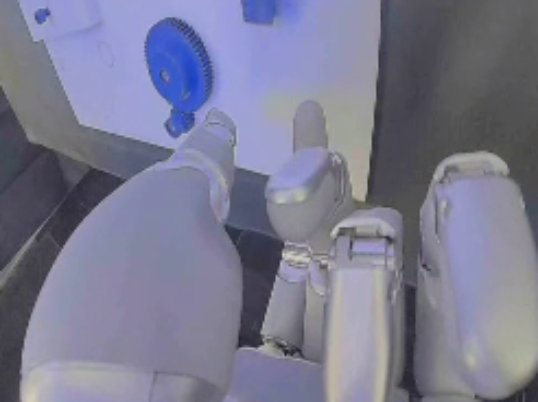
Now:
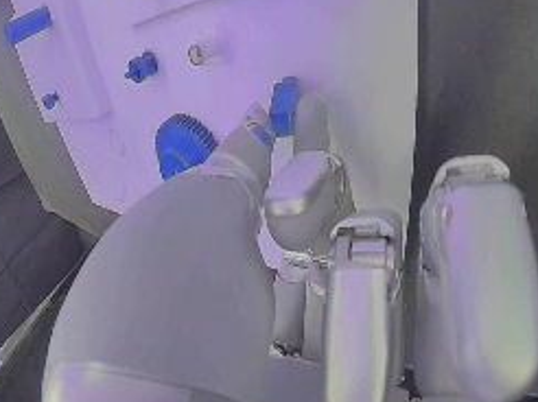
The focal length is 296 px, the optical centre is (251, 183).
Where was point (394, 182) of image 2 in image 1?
[363, 72]
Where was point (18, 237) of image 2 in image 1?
[2, 174]
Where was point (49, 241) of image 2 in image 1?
[34, 170]
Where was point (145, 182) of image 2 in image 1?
[133, 92]
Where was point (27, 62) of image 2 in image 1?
out of view
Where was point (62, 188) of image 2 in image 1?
[48, 113]
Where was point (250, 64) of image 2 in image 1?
out of view
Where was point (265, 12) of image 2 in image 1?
out of view
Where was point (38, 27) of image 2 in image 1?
out of view
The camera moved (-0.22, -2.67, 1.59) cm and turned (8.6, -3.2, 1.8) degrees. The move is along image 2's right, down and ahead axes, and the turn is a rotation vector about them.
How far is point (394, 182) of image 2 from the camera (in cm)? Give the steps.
Same point in image 1: (363, 72)
Lens distortion: too large to triangulate
Estimated depth ≈ 13.2 cm
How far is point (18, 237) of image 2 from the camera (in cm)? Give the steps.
Same point in image 1: (2, 174)
Lens distortion: too large to triangulate
Estimated depth ≈ 96.0 cm
